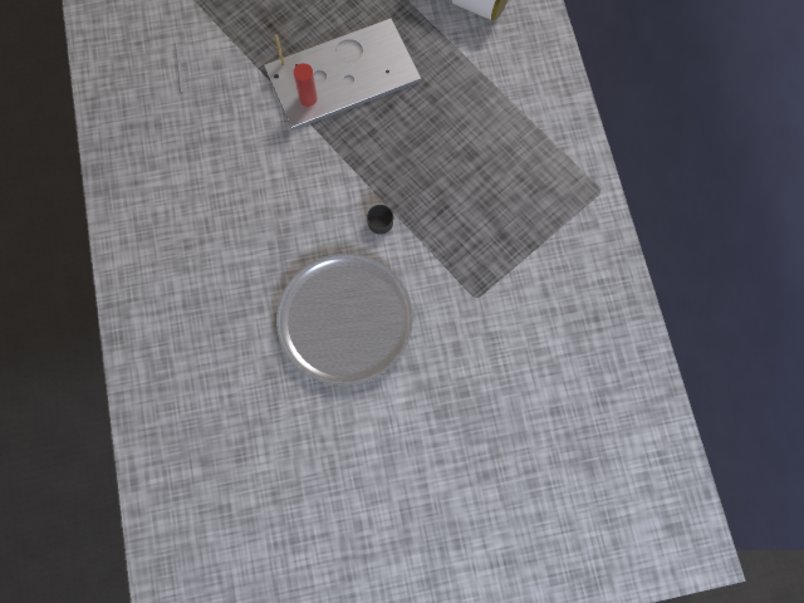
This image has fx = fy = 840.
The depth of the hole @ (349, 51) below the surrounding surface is 0.004 metres.
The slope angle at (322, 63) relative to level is 0 deg.
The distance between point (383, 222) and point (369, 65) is 0.213 metres.
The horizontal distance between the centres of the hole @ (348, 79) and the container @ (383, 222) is 0.195 metres.
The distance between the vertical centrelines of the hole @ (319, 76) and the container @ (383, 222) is 0.210 metres.
